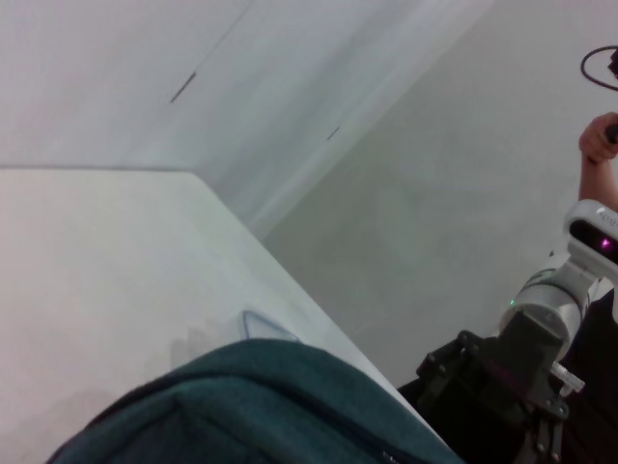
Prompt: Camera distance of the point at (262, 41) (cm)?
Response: It's roughly 69.3 centimeters from the lens.

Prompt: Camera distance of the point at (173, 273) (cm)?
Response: It's roughly 63.1 centimeters from the lens.

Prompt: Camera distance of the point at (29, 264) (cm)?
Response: It's roughly 46.9 centimeters from the lens.

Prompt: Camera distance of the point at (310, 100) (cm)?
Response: It's roughly 101.3 centimeters from the lens.

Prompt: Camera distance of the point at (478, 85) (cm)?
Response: It's roughly 158.4 centimeters from the lens.

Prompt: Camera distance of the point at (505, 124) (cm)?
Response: It's roughly 156.9 centimeters from the lens.

